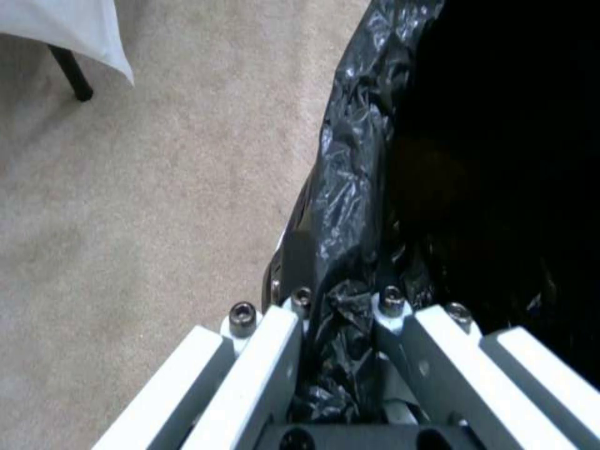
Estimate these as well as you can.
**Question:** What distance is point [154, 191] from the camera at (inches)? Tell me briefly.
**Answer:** From where the picture was taken, point [154, 191] is about 19.8 in away.

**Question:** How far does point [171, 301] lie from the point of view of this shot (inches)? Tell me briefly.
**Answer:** The camera is separated from point [171, 301] by 17.8 in.

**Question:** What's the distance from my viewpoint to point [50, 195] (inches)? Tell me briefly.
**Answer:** Looking through the camera, point [50, 195] is about 18.8 in away.

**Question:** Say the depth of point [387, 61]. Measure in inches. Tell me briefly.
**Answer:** From where the picture was taken, point [387, 61] is about 4.3 in away.

